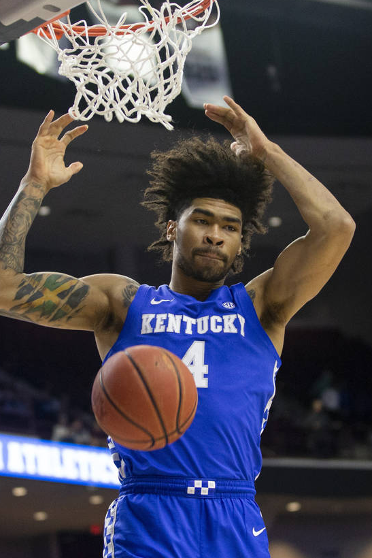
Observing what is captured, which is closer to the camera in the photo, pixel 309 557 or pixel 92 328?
pixel 92 328

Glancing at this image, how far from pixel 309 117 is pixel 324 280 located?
1333 cm

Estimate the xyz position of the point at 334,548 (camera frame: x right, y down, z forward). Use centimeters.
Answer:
(319, 581, 1945)

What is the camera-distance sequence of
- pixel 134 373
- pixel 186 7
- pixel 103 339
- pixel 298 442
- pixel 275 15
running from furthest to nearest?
pixel 298 442 → pixel 275 15 → pixel 186 7 → pixel 103 339 → pixel 134 373

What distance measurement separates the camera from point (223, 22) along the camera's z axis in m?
15.1

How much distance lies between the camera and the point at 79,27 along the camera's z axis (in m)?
4.04

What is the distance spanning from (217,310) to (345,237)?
0.50 metres

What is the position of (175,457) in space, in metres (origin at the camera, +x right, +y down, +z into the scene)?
(-0.03, 0.55, 2.77)

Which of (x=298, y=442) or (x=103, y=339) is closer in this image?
(x=103, y=339)

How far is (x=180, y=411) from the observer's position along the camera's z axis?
254 centimetres

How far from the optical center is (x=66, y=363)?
1875cm

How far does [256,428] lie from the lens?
2.89 metres

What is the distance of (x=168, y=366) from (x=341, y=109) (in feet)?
45.9

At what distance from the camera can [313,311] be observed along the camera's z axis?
2071cm

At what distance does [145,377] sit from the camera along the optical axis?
8.36ft

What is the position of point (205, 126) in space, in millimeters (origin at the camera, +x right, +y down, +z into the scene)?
(314, -2518, 14877)

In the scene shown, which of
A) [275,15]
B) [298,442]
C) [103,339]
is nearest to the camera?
[103,339]

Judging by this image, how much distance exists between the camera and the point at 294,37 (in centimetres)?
1528

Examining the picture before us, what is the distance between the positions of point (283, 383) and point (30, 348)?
548 centimetres

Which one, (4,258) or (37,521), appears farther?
(37,521)

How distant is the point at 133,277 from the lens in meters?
18.8

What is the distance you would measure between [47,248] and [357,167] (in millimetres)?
7063

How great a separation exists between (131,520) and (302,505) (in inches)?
642
